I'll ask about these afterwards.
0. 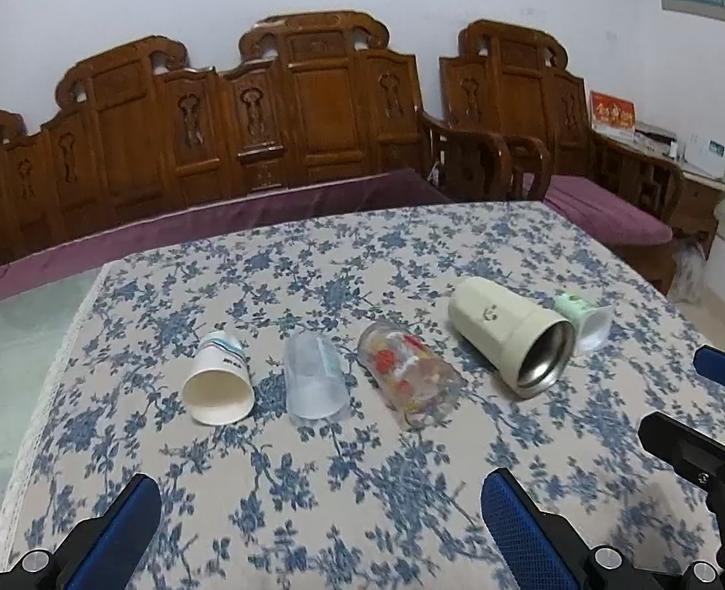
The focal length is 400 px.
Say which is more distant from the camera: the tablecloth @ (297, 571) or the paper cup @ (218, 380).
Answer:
paper cup
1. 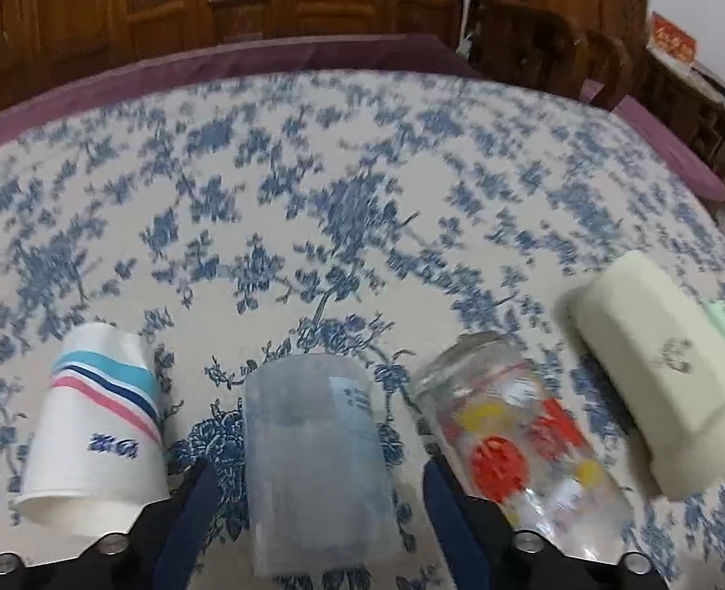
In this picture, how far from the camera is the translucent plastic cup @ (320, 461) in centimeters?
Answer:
12.9
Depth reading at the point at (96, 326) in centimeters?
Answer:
15.5
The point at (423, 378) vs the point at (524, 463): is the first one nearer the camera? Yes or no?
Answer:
No.
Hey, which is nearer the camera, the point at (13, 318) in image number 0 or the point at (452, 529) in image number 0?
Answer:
point at (452, 529) in image number 0
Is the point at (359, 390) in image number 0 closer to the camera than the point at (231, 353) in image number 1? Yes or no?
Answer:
No.
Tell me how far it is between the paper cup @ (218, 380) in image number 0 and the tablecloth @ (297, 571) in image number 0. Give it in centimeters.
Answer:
18.7
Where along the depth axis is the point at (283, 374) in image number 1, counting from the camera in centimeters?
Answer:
15.1
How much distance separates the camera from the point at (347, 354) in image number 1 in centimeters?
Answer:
21.5
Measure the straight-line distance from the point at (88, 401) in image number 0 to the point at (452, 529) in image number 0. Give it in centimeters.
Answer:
43.0
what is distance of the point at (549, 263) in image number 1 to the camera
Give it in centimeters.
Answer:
28.3
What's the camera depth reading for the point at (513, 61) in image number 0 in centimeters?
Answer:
136.1
